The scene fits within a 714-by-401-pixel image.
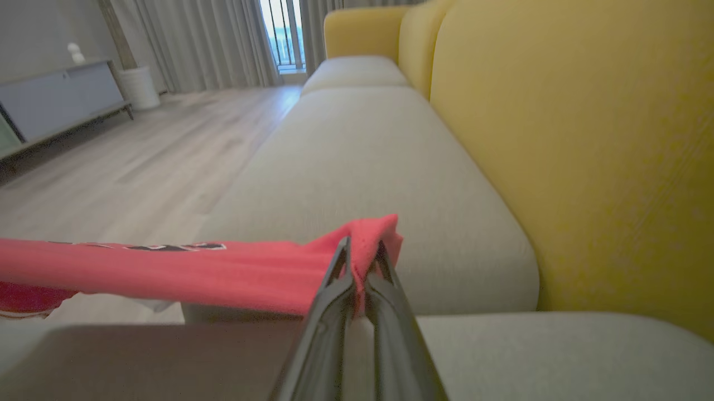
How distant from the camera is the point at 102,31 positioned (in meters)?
2.319

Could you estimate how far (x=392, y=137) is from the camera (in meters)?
0.681

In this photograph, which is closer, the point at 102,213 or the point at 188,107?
the point at 102,213

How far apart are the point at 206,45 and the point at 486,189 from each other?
3.587 m

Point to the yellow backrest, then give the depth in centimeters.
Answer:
(586, 140), 34.0 centimeters

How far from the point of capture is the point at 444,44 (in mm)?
980

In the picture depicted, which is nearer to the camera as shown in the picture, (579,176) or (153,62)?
(579,176)

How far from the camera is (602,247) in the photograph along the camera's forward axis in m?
0.333

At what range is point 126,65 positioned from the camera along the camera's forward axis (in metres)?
2.396

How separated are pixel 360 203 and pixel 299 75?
3.212 metres

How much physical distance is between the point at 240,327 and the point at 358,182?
0.308 metres

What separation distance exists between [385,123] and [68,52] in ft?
9.627

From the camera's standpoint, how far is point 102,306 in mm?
755

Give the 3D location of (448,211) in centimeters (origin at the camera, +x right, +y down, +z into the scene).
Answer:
(14.6, -1.7, 43.7)

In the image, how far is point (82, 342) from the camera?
278 millimetres

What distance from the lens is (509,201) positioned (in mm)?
514

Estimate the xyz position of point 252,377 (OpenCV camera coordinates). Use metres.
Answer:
(-0.089, 0.133, 0.232)

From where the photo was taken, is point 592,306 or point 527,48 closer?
point 592,306

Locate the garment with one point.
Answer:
[196, 273]
